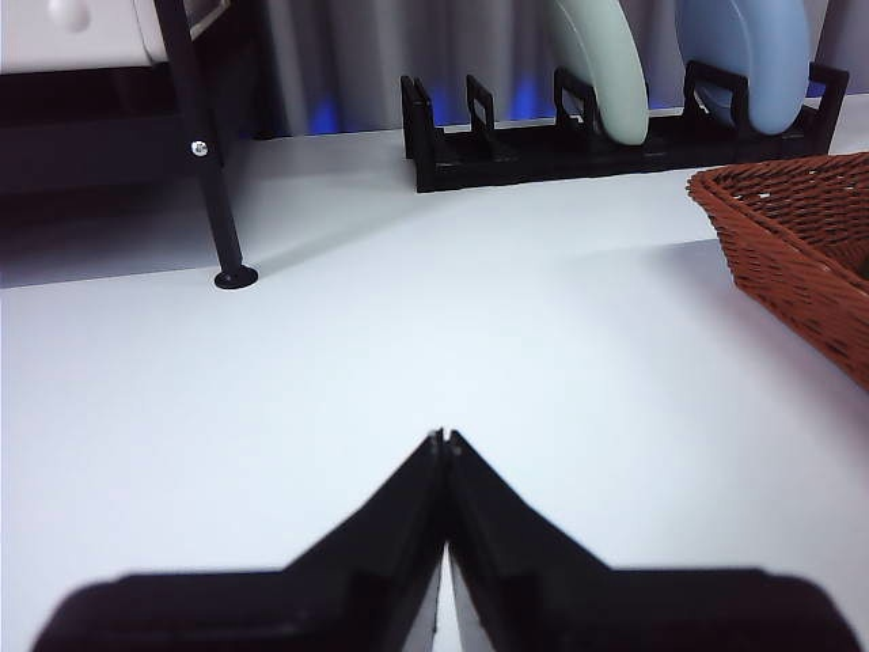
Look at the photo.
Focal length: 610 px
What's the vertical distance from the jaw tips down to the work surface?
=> 10.9 centimetres
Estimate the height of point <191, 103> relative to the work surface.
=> 12.1 centimetres
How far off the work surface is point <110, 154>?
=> 9.6 centimetres
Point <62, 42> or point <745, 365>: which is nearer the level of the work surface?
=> Point <745, 365>
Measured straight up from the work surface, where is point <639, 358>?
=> 0.0 centimetres
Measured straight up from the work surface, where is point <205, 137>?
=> 10.1 centimetres
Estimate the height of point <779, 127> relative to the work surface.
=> 3.7 centimetres
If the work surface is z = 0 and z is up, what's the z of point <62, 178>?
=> 8.5 centimetres
